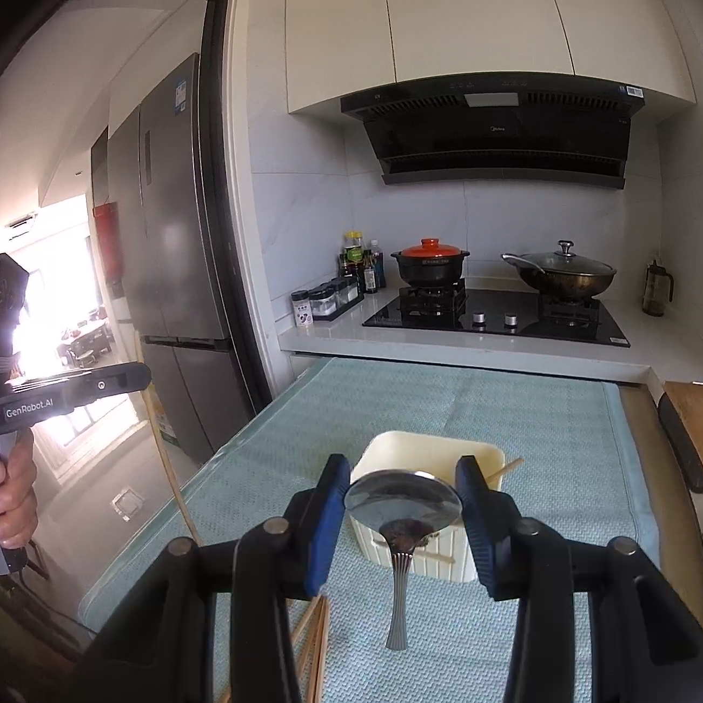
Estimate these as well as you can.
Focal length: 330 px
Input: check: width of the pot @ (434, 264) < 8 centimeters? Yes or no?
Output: No
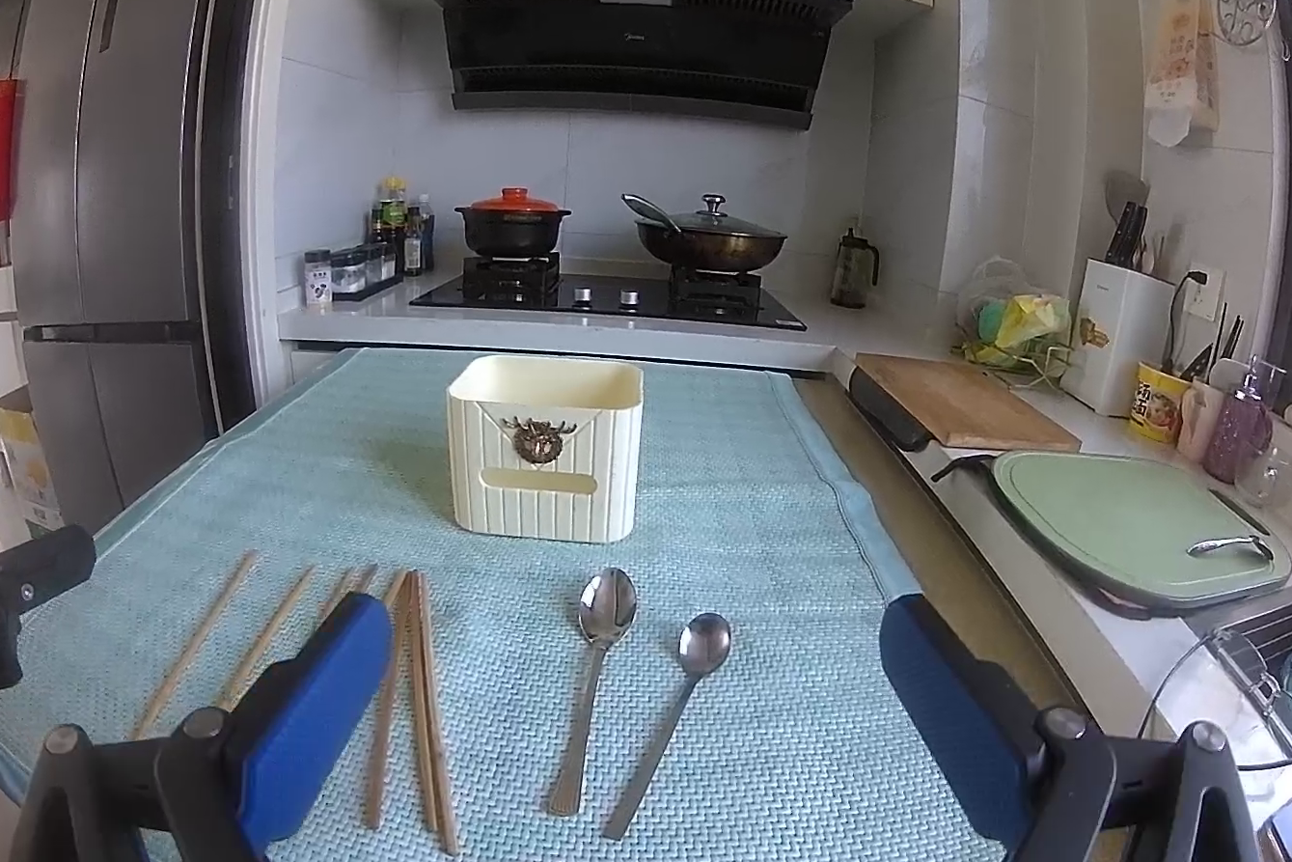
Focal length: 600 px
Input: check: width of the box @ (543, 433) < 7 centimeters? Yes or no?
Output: No
